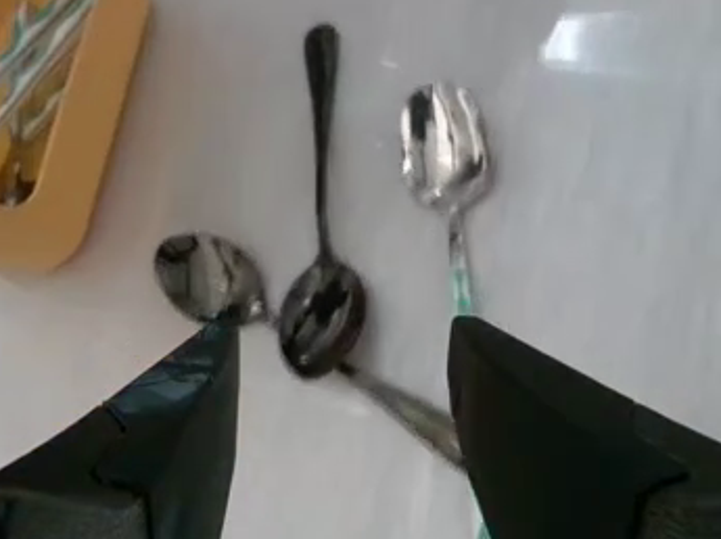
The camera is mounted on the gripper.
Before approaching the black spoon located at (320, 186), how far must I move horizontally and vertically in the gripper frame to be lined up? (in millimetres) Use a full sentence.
To center the black spoon located at (320, 186) on the tool axis, the gripper moves 12 mm right and 29 mm down.

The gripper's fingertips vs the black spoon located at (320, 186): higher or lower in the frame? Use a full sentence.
In the frame, the gripper's fingertips appear lower than the black spoon located at (320, 186).

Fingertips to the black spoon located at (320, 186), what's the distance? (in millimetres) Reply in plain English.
Distance from the fingertips to the black spoon located at (320, 186): 203 mm.

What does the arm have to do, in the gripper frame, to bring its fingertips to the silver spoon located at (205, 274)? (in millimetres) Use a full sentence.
Using the gripper's own axes, the move from the fingertips to the silver spoon located at (205, 274) is 40 mm left, 66 mm down and 186 mm forward.

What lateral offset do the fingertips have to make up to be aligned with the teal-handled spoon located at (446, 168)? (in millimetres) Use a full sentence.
Measured sideways from the fingers, the position of the teal-handled spoon located at (446, 168) is 60 mm right.

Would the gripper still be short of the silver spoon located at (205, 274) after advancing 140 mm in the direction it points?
yes

